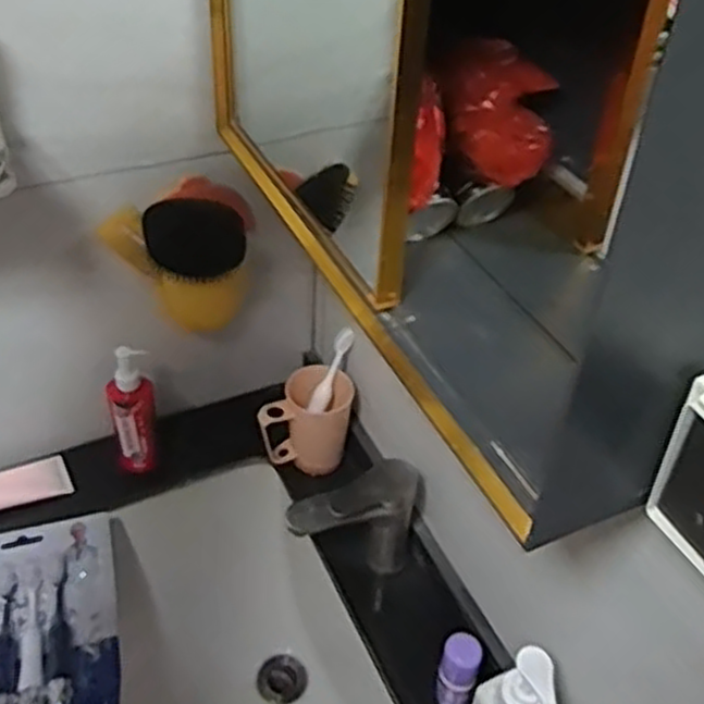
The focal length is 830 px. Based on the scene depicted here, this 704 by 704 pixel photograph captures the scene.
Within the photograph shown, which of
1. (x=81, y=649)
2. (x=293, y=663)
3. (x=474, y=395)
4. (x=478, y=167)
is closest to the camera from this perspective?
(x=474, y=395)

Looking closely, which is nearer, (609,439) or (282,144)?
(609,439)

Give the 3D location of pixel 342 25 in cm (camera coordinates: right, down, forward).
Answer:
(-1.0, -34.1, 83.9)

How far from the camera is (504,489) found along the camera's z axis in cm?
50.8

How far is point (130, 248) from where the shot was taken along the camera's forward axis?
2.890 ft

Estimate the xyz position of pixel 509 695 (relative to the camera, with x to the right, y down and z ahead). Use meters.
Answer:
(0.129, 0.282, 0.726)

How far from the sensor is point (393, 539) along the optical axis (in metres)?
0.906

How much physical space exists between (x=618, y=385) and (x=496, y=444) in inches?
5.00

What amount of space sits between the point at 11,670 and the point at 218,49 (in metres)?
0.650

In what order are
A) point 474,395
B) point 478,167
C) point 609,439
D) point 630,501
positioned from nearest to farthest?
1. point 609,439
2. point 630,501
3. point 474,395
4. point 478,167

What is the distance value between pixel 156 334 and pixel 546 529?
23.03 inches

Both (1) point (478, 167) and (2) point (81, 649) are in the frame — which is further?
(2) point (81, 649)

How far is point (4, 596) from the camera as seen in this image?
89.6cm

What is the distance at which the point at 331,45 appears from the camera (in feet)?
2.785

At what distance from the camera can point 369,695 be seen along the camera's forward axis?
1.025m

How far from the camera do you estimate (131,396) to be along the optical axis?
0.933 m

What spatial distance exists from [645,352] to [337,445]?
639 mm

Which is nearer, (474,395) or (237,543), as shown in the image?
(474,395)

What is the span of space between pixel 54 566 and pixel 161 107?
0.514 metres

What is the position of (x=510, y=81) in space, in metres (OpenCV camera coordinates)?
(0.125, -0.213, 0.643)

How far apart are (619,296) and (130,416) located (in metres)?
0.692

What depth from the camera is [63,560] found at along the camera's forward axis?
929 millimetres

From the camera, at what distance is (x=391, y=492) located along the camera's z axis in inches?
33.60
